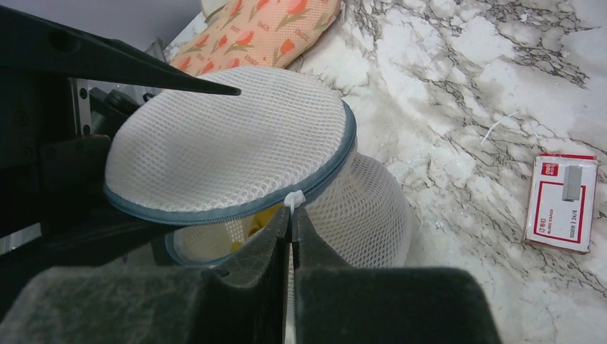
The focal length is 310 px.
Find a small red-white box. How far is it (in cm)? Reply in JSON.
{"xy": [561, 197], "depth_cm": 22.7}
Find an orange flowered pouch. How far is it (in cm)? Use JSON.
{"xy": [262, 32], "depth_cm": 40.9}
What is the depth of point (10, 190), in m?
0.132
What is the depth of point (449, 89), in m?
0.310
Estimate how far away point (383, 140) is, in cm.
32.8
